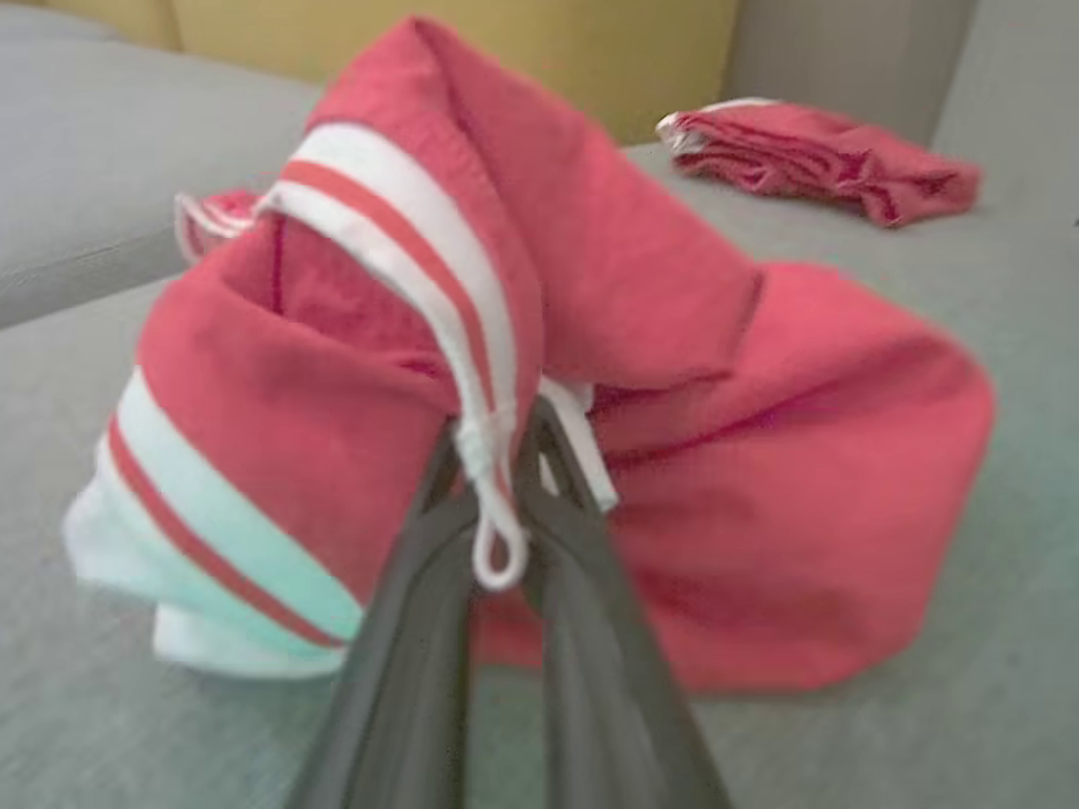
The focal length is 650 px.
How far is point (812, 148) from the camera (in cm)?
37.2
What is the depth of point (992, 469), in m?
0.200
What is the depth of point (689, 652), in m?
0.136
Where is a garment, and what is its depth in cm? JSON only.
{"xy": [784, 150], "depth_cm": 38.2}
